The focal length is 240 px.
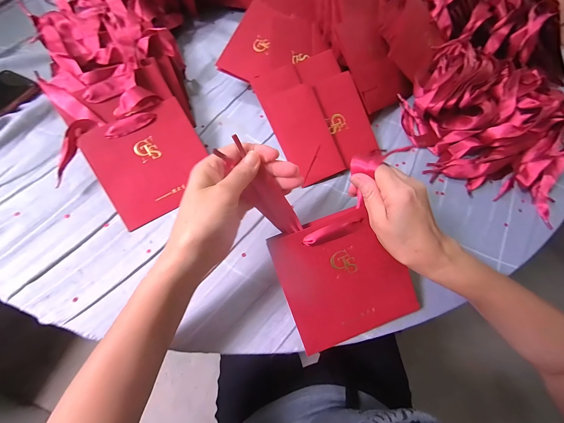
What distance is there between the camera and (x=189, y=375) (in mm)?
959

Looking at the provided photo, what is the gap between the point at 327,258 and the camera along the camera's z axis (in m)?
0.255

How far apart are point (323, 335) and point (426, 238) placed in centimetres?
15.2

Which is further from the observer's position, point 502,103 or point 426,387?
point 426,387

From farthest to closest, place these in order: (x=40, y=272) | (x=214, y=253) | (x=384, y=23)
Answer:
(x=384, y=23) > (x=40, y=272) > (x=214, y=253)

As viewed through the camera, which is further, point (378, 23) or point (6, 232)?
point (378, 23)

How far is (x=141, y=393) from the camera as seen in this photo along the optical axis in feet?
0.711

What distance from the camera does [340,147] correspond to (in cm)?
36.1

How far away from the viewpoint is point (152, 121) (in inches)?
13.07

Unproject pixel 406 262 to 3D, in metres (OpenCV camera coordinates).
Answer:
(0.119, 0.049, 0.232)

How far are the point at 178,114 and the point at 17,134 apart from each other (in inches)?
10.17

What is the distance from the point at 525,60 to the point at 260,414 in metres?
0.737

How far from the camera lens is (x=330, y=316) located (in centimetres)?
26.8

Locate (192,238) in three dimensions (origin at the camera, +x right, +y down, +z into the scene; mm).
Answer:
(-67, 20, 182)

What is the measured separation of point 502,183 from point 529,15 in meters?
0.312

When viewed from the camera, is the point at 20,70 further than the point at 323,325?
Yes

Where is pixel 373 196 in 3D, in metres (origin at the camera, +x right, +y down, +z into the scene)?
(0.092, -0.015, 0.242)

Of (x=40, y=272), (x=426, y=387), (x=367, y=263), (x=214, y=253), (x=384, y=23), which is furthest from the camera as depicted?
(x=426, y=387)

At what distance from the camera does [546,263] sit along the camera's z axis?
1187mm

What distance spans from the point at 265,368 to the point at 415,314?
0.331 m

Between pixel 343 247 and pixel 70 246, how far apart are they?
33.7 cm

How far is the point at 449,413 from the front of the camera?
830mm

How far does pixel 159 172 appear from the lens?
33.2cm
